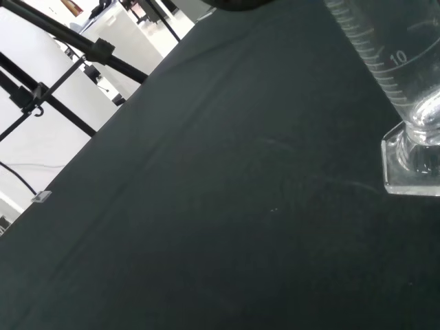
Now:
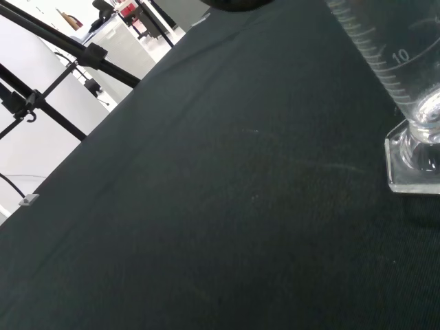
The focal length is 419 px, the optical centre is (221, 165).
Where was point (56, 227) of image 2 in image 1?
[72, 228]
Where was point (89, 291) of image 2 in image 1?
[112, 295]
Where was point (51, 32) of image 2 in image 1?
[59, 28]
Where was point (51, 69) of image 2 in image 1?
[53, 58]
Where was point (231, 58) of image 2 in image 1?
[240, 59]
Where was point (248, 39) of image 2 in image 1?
[257, 40]
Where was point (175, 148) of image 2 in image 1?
[189, 153]
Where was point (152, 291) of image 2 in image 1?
[176, 299]
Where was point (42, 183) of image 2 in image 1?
[53, 181]
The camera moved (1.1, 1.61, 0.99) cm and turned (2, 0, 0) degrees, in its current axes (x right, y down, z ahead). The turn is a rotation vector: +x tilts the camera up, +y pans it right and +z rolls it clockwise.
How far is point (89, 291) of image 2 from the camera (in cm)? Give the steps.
Same point in image 1: (112, 295)
Lens distortion: small
With the camera's turn undone = (112, 295) rotated by (-2, 0, 0) degrees = (111, 311)
Parallax in x = 111 - 89 = 22 px
Pixels from centre = 111 - 221 = -110 px
Depth = (focal length * move right - pixels from centre * move ahead) / parallax = (419 * 1.1 - (-110) * 0.99) / 22 = (460.9 - (-108.9)) / 22 = 569.8 / 22 = 25.9 cm
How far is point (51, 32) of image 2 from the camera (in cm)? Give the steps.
Same point in image 1: (59, 28)
Lens distortion: small
With the camera's turn undone = (59, 28) rotated by (-2, 0, 0) degrees = (61, 44)
Parallax in y = 44 - 32 = 12 px
Pixels from centre = 44 - 165 = -121 px
Depth = (focal length * move down - pixels from centre * move ahead) / parallax = (419 * 1.61 - (-121) * 0.99) / 12 = (674.59 - (-119.79)) / 12 = 794.38 / 12 = 66.2 cm
